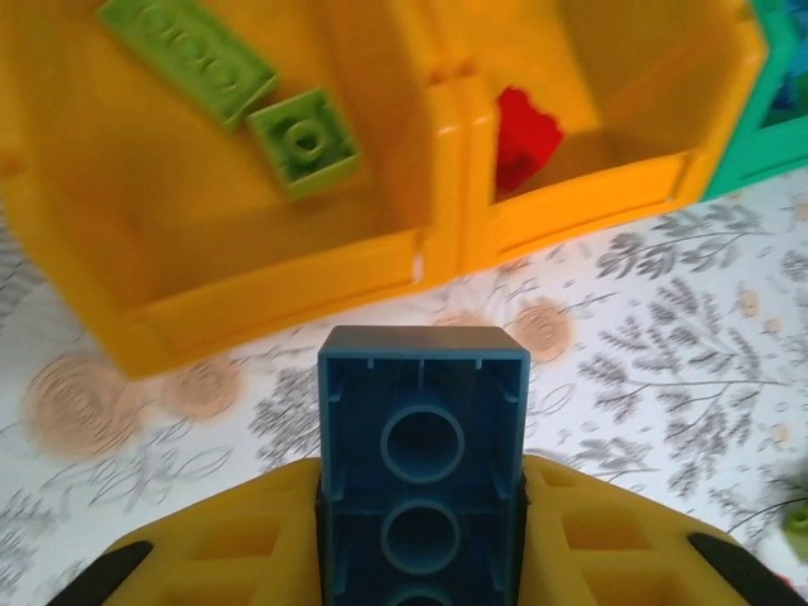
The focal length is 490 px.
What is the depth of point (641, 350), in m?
0.237
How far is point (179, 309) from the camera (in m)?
0.152
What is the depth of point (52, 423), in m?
0.179
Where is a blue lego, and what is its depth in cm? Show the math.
Pixel: (422, 505)
Opposite edges: (323, 466), (520, 466)
Apparent size = 520 - 323 = 197 px
True size ≈ 3.1 cm
Depth = focal length * true size / apparent size = 490 * 3.1 / 197 = 7.7 cm
